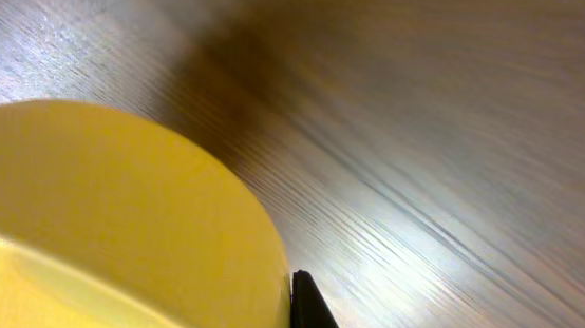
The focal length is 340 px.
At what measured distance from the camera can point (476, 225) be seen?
126mm

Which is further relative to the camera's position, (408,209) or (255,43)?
(408,209)

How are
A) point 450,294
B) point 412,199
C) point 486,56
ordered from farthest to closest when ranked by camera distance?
1. point 450,294
2. point 412,199
3. point 486,56

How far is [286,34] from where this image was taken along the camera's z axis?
0.101m

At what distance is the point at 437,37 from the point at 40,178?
3.92 inches

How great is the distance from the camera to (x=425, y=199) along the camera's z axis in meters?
0.124

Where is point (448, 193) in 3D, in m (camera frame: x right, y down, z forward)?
(0.055, 0.010, 0.121)

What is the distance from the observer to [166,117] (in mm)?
123

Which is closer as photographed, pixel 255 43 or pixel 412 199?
pixel 255 43

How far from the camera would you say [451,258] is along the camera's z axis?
136mm

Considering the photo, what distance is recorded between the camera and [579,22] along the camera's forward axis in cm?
8.8

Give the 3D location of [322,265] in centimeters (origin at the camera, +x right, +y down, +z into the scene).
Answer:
(1.3, 4.5, 15.0)

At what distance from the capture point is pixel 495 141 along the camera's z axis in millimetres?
108

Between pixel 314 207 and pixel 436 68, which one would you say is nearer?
pixel 436 68

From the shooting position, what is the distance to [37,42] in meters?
0.116

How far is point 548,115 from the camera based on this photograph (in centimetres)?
10.1

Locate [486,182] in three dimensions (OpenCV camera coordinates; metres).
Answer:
(0.066, 0.006, 0.116)

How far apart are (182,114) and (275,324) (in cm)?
8.2

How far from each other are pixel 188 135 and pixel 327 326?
0.287 ft

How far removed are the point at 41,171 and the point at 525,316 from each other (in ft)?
0.596

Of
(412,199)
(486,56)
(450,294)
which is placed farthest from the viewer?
(450,294)

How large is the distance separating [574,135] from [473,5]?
0.170 ft

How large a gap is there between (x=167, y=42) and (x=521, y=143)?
4.56 inches
